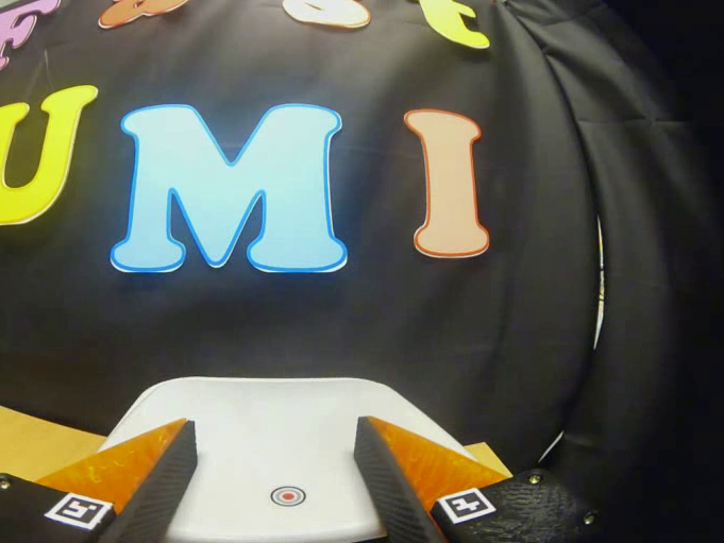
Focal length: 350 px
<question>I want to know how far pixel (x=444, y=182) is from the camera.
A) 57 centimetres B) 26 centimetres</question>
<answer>A)</answer>
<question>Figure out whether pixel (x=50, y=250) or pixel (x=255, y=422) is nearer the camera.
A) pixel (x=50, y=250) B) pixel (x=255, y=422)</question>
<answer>B)</answer>
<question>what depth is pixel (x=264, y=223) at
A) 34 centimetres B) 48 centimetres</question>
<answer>B)</answer>
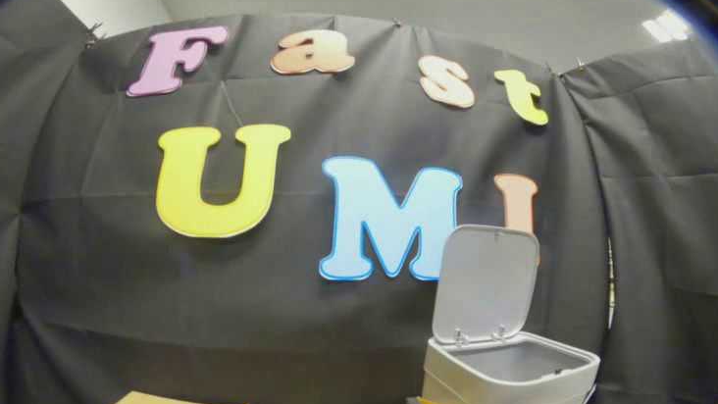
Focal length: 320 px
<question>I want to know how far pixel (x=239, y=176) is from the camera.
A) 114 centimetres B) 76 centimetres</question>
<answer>B)</answer>
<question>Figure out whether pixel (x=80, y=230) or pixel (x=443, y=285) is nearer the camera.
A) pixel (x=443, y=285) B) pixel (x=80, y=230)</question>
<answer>A)</answer>
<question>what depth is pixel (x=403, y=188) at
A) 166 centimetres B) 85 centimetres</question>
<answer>B)</answer>
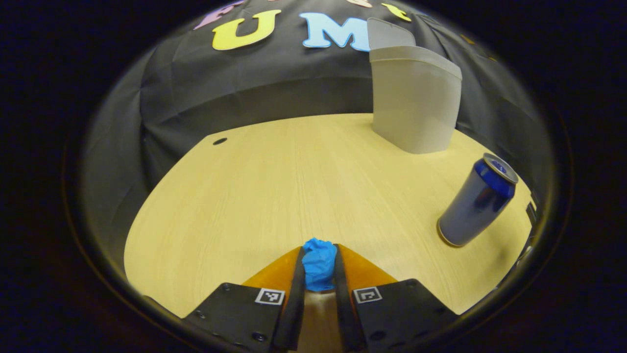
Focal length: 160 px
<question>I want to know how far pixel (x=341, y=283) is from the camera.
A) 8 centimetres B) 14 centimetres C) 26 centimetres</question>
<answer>A)</answer>
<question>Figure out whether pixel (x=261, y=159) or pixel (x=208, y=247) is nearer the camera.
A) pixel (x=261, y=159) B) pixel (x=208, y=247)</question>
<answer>B)</answer>
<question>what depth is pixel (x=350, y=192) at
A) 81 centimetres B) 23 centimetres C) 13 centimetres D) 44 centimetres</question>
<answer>B)</answer>
